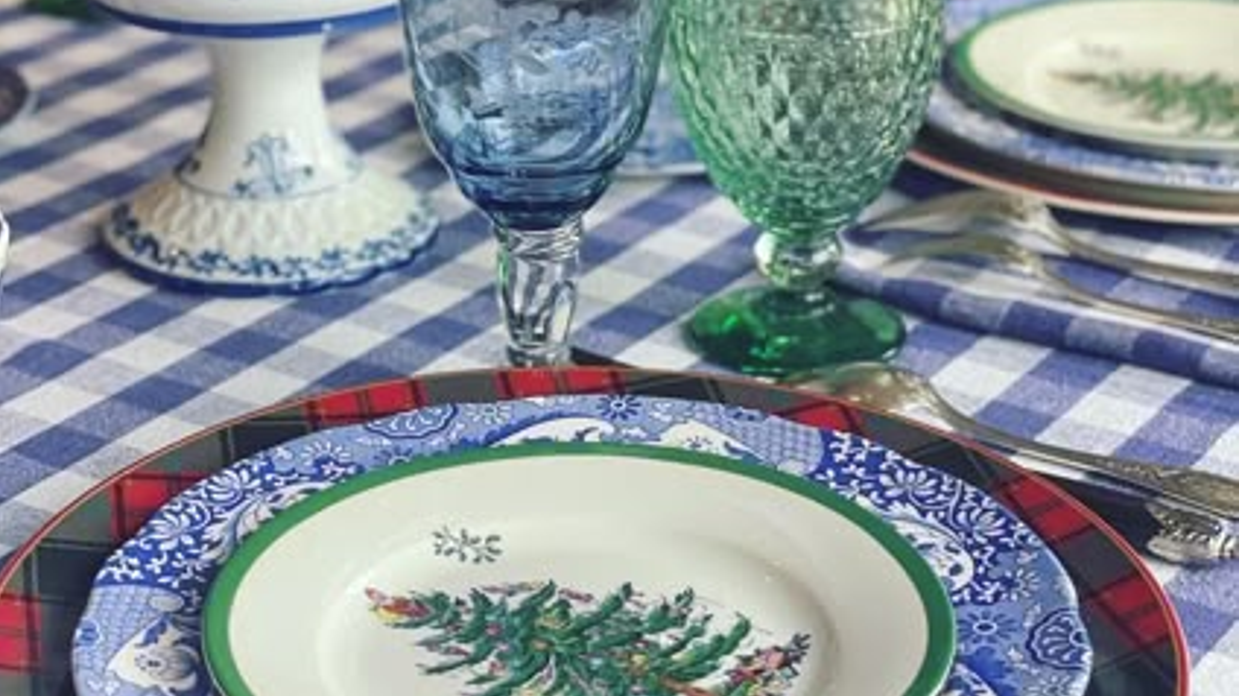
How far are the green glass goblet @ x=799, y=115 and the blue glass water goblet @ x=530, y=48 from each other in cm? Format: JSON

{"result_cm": 10.1}

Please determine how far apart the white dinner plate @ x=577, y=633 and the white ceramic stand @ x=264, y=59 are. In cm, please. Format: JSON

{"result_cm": 36.8}

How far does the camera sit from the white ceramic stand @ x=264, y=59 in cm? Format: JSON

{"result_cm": 134.5}

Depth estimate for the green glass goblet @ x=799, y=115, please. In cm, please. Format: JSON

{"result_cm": 120.3}

